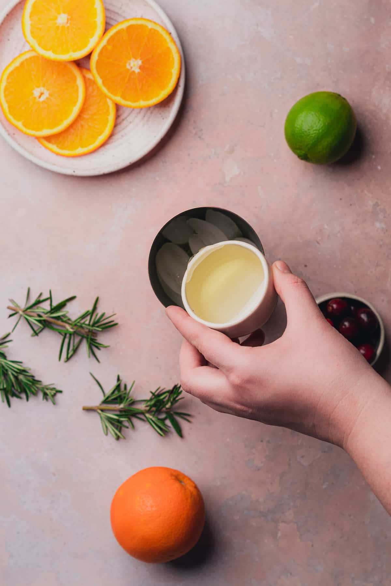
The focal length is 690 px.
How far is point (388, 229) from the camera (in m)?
0.592
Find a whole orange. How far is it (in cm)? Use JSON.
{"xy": [157, 515], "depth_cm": 53.8}
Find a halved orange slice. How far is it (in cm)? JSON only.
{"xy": [137, 62], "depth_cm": 57.0}
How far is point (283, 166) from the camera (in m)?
0.598
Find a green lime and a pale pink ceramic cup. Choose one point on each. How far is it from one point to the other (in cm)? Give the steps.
Green lime: at (321, 127), depth ≈ 54.2 cm
Pale pink ceramic cup: at (255, 304), depth ≈ 44.6 cm
Offset in the image plane ≈ 15.0 cm
Depth offset = 54.2 - 44.6 = 9.6 cm
Straight-line distance = √(offset in the image plane² + depth offset²) = √(15.0² + 9.6²) = 17.8 cm
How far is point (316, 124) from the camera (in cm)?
54.3
